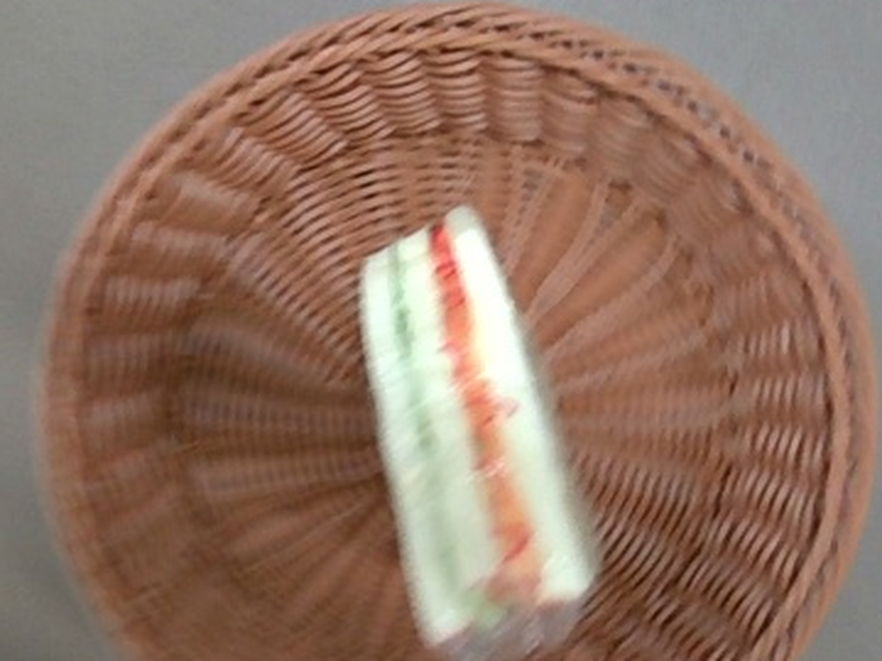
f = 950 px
breadth of the sandwich: 5.3cm.
larger camera distance the round reddish-brown basket or the sandwich: The round reddish-brown basket.
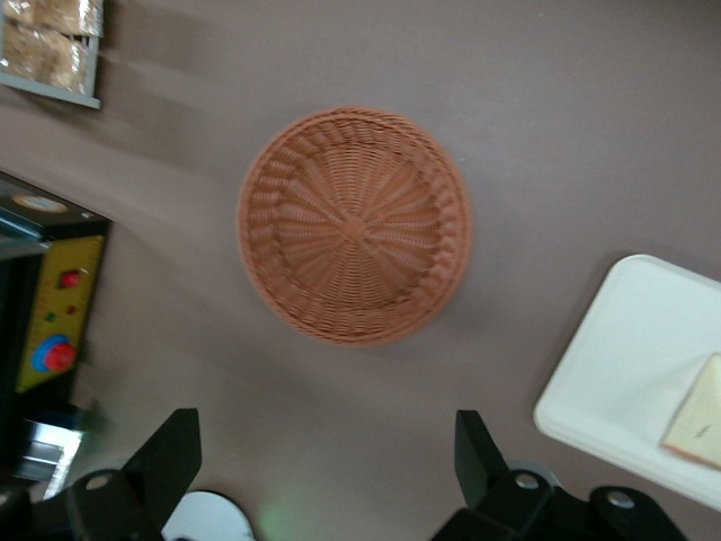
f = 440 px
breadth of the basket: 29.3cm.
